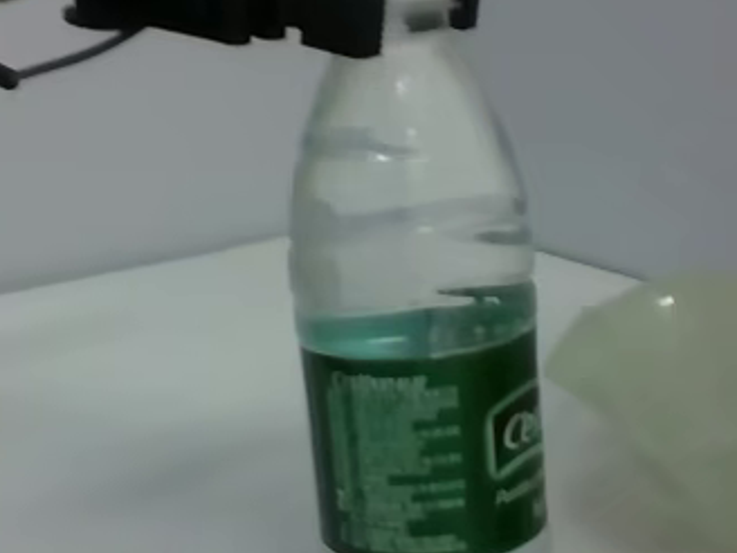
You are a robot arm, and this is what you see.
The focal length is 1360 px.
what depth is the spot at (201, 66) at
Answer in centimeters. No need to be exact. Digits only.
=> 89
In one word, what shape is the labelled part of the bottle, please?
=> Cylindrical
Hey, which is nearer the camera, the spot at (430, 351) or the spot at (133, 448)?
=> spot at (430, 351)
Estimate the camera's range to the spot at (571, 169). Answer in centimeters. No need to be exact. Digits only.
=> 80
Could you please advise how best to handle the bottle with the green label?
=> Grip it gently but securely and keep it upright, so the thin plastic isn't crushed and nothing spills.
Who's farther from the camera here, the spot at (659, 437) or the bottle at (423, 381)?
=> spot at (659, 437)
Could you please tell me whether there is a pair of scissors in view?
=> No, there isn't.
